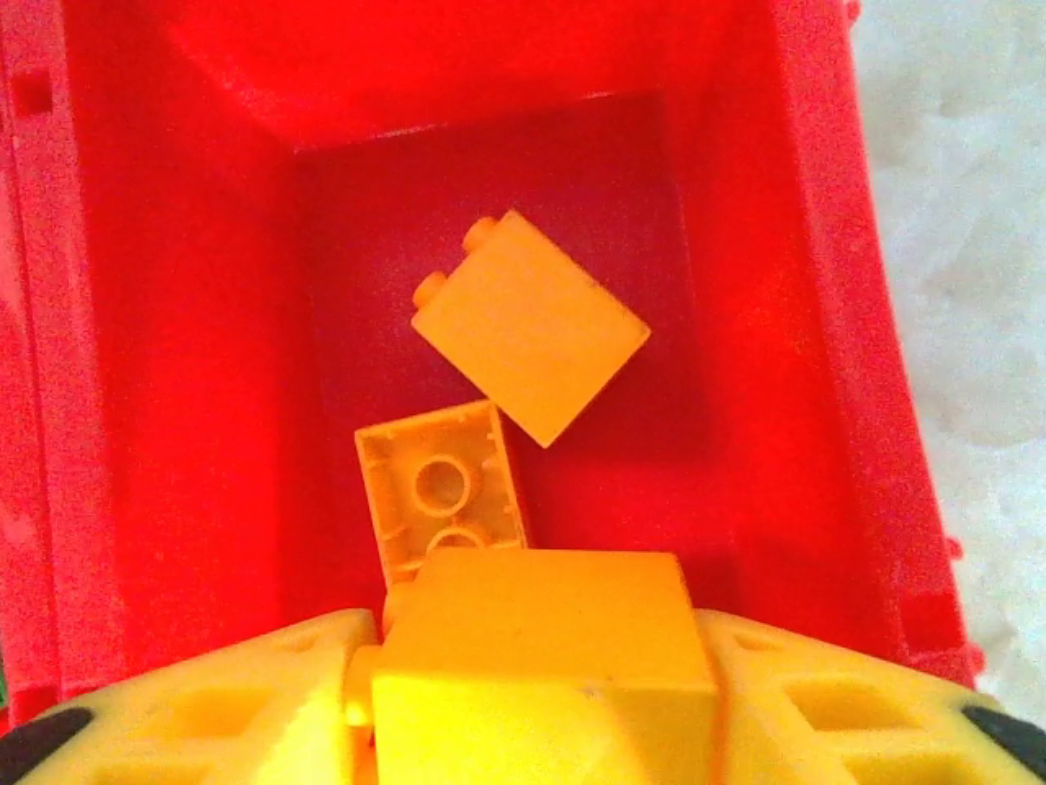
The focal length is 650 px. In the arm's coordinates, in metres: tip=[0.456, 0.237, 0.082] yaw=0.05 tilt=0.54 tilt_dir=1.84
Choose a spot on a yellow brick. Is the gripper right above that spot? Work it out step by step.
Yellow brick: at (520, 319)
Where the gripper would land: (527, 642)
Gap right in the image ≈ -0.004 m
Gap up in the image ≈ 0.053 m
Image right, in the arm's axes = (cos(yaw), sin(yaw)) = (cos(0.05), sin(0.05)) = (0.999, 0.050)
Image up, in the arm's axes = (-sin(yaw), cos(yaw)) = (-0.050, 0.999)
Move = gap right × image right + gap up × image up = -0.004 × (0.999, 0.050) + 0.053 × (-0.050, 0.999) = (-0.007, 0.053) m
Goal = tip + move = (0.456, 0.237) + (-0.007, 0.053) = (0.449, 0.290) m
Distance to move = √((-0.007)² + 0.053²) = 0.053 m
Lined up (within 0.02 m)? 0.053 ≥ 0.02, so no
